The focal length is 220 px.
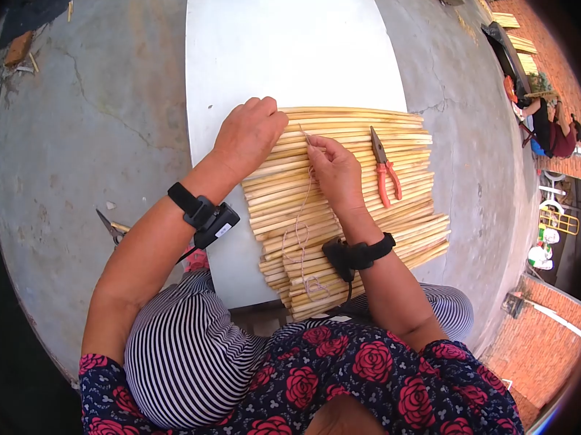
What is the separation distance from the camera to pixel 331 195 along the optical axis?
0.296 metres

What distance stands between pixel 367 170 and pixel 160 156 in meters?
0.448

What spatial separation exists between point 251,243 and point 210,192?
13.5 centimetres

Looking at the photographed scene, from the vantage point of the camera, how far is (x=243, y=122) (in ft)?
0.828

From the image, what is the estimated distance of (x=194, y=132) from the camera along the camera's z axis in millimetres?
296

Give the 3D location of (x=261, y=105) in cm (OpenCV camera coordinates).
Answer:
(-3.5, -14.8, 26.7)

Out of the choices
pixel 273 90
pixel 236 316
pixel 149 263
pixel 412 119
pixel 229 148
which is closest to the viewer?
pixel 149 263

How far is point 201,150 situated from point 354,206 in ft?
0.759

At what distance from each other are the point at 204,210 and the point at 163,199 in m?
0.055

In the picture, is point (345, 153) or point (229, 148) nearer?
point (229, 148)

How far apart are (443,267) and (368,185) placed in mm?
815

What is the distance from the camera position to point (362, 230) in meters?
0.279

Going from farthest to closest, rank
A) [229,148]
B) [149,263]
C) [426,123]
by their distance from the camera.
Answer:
[426,123], [229,148], [149,263]

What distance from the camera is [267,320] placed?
0.602 meters

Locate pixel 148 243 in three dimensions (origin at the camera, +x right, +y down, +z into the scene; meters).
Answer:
(-0.156, 0.028, 0.209)

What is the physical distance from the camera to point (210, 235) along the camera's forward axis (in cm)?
28.6

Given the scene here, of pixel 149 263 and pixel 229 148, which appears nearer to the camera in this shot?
pixel 149 263

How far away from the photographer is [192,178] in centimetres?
24.3

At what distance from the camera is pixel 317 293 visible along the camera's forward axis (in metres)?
0.343

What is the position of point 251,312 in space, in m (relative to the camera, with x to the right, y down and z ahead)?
(-0.106, 0.268, 0.586)

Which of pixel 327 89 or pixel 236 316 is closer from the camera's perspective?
pixel 327 89

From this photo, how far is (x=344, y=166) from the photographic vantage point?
29.0 cm

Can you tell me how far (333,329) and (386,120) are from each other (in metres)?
0.388
